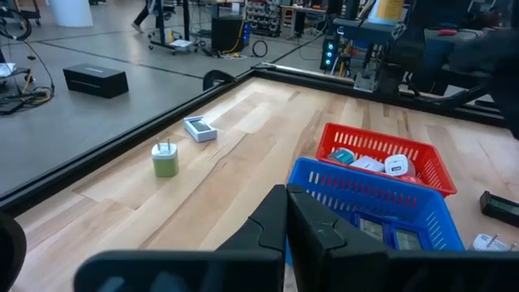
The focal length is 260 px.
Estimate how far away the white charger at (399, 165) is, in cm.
32.3
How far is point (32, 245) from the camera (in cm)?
24.1
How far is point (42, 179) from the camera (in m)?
0.295
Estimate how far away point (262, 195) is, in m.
0.328
